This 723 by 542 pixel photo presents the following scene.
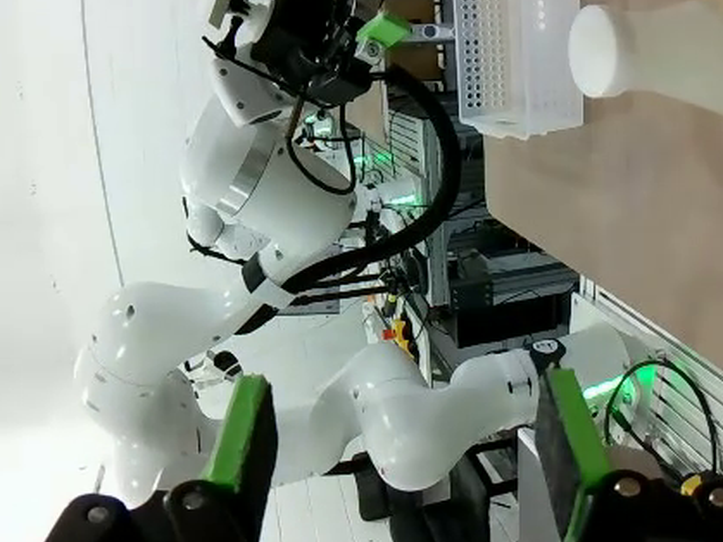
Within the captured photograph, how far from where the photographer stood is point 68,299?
174.26 inches

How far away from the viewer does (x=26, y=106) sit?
13.053 ft

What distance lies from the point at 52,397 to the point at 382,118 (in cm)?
351.7

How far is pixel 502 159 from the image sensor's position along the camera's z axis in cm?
88.2

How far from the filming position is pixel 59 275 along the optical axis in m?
4.369

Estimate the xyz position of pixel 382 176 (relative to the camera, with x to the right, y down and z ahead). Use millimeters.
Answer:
(77, -350, 2307)

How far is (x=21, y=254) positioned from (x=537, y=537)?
170.51 inches

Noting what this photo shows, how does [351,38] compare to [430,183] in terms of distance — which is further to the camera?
[430,183]

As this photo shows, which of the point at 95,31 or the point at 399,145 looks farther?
the point at 95,31

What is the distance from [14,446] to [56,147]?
2.117m

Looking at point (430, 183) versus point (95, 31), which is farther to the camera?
point (95, 31)

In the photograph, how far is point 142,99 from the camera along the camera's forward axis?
165.48 inches

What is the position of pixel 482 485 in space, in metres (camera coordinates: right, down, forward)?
(0.499, 0.907, 2.486)

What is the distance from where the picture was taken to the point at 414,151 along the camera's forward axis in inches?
73.13

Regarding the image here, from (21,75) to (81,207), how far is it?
1.090 metres

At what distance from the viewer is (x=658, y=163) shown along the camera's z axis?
0.517 meters

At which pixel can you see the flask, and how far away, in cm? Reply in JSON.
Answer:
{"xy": [687, 68], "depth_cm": 31.0}

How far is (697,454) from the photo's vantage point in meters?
0.699
